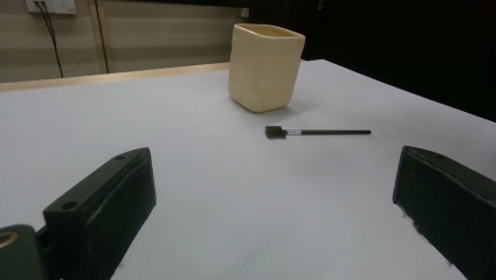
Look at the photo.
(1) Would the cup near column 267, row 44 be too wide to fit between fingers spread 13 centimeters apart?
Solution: no
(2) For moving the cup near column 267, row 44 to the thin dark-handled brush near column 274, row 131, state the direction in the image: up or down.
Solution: down
